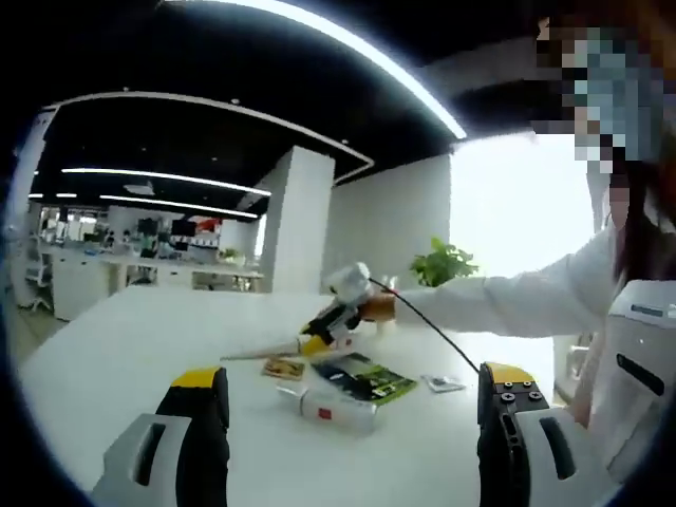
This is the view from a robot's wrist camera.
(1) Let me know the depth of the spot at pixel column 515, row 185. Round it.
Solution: 1.9 metres.
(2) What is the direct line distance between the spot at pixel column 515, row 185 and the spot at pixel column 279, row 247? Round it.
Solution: 3.0 metres.
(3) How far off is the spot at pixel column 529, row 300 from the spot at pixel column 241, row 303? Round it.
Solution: 0.9 metres.
